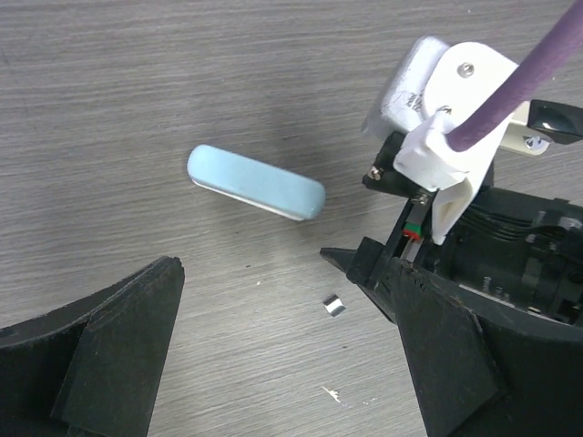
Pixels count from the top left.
farther from viewpoint pixel (298,195) vs pixel (352,243)	Pixel (352,243)
pixel (412,97)-pixel (416,248) closer to camera	Pixel (412,97)
pixel (378,346) distance from pixel (18,54)	38.0 cm
